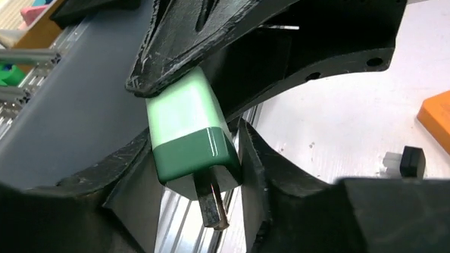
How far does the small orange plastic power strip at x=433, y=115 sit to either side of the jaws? 26.8 centimetres to the right
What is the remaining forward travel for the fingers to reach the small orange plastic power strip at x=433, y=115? Approx. 12.2 centimetres
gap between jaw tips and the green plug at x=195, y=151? Approx. 4.8 centimetres
